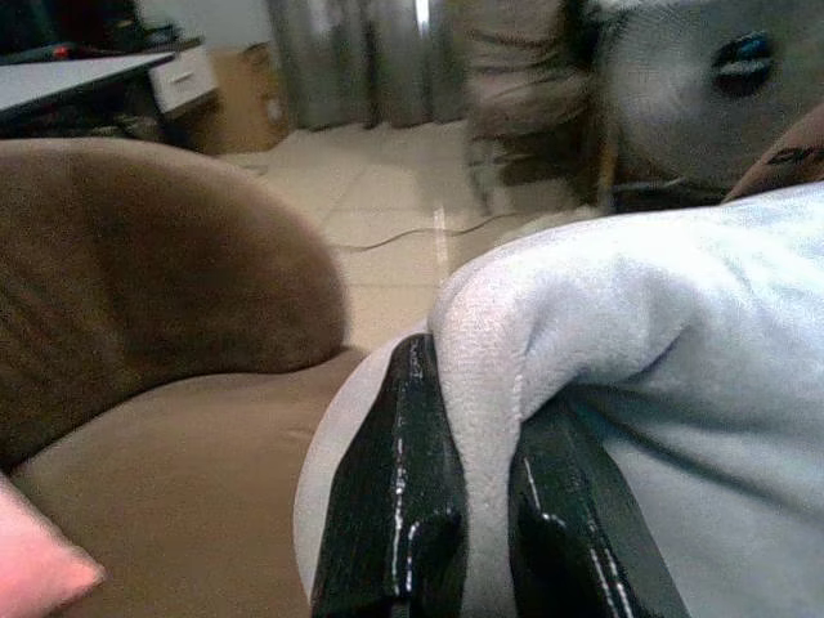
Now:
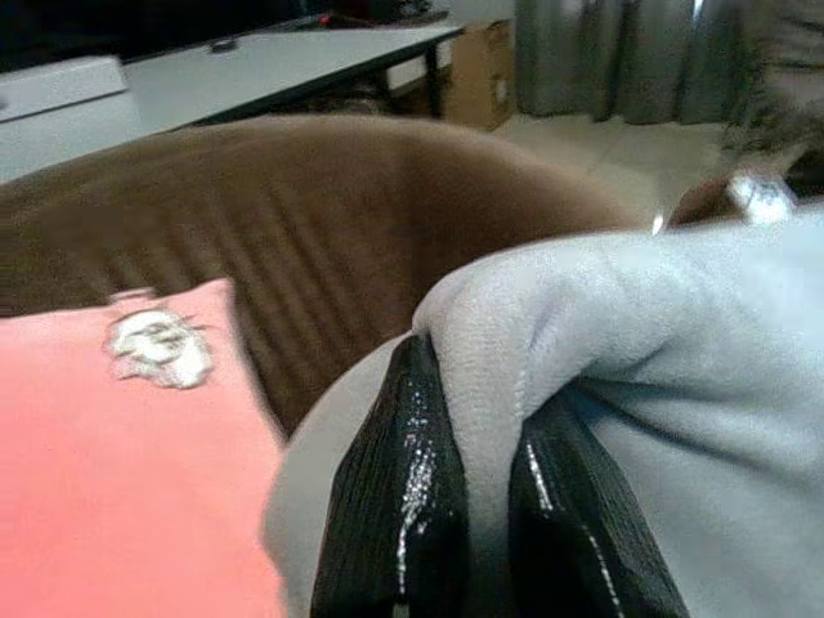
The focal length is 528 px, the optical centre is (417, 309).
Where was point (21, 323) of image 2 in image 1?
out of view
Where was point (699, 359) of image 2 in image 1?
moved
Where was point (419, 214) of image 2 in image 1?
[96, 218]
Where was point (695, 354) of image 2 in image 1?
moved
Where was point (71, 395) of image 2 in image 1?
out of view
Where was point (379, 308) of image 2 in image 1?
[75, 311]
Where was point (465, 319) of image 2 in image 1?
moved
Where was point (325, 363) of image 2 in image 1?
[22, 372]
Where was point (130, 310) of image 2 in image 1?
out of view
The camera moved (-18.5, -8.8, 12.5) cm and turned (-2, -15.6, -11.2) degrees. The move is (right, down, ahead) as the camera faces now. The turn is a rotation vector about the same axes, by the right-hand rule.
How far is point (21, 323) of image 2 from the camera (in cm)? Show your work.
In image 1: out of view, so can't triangulate
Depth by eye ≈ 41.6 cm
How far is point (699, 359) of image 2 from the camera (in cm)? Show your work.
In image 1: it moved, so can't triangulate
Depth by eye ≈ 8.6 cm
